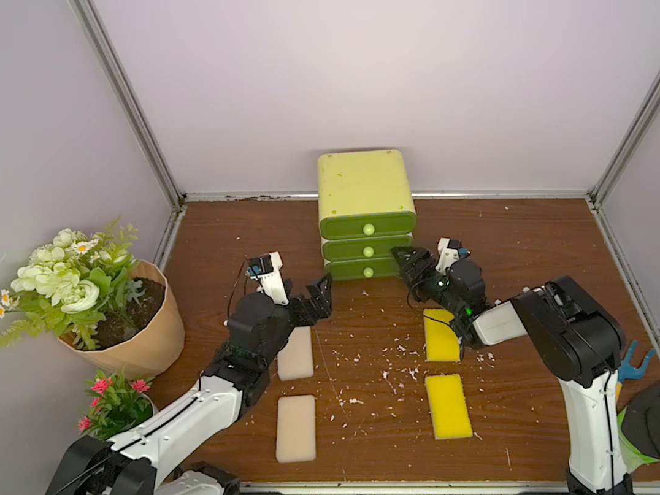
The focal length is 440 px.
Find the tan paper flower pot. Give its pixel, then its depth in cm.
(156, 348), 79.2 cm
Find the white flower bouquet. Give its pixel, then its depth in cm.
(67, 285), 66.9 cm
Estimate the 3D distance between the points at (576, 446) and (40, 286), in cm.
82.8
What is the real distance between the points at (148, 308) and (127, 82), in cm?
50.8
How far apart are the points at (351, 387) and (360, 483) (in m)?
0.171
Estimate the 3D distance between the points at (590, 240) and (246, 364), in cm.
91.7
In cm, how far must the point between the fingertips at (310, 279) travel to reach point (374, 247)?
18.4
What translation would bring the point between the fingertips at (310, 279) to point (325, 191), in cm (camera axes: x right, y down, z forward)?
2.0, -17.8, 9.4
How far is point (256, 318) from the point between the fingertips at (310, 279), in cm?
21.9
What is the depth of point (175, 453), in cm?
49.6
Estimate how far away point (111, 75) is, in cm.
95.5
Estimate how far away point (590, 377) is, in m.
0.573
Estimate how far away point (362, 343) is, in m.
0.960
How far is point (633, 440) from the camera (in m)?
0.820
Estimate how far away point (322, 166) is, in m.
0.989
